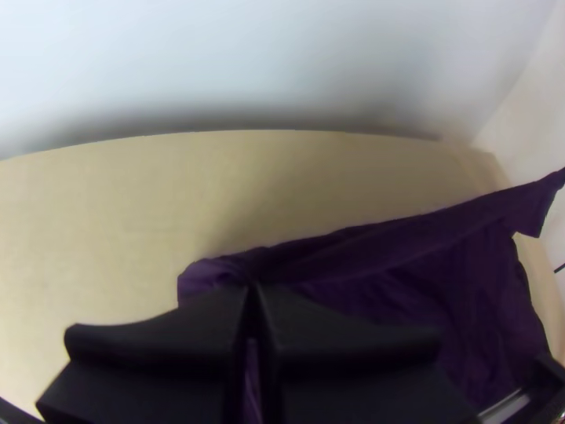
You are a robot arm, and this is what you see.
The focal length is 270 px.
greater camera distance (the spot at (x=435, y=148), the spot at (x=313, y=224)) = The spot at (x=435, y=148).
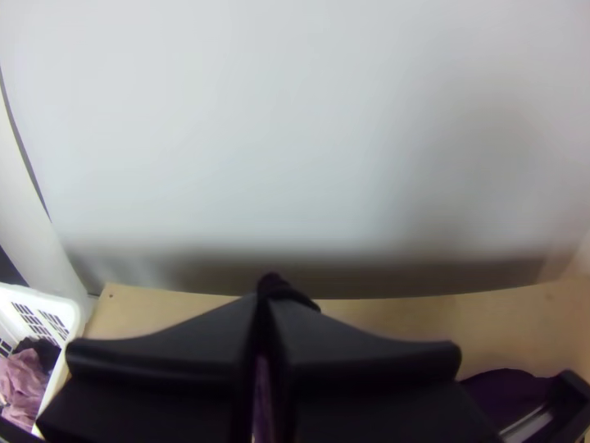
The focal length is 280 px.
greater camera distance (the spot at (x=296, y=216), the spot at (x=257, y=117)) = The spot at (x=296, y=216).
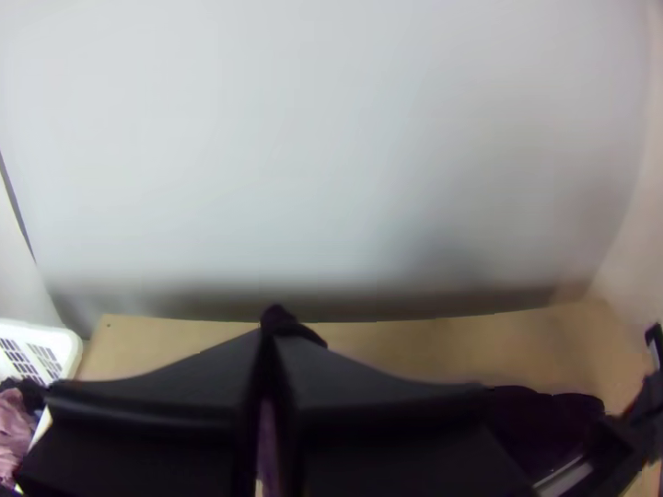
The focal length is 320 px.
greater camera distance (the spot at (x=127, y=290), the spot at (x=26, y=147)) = The spot at (x=127, y=290).
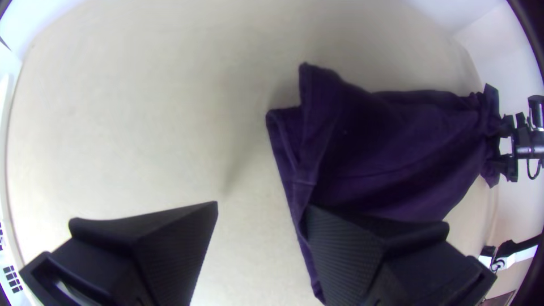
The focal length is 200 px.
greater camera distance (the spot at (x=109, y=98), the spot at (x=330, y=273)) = The spot at (x=109, y=98).
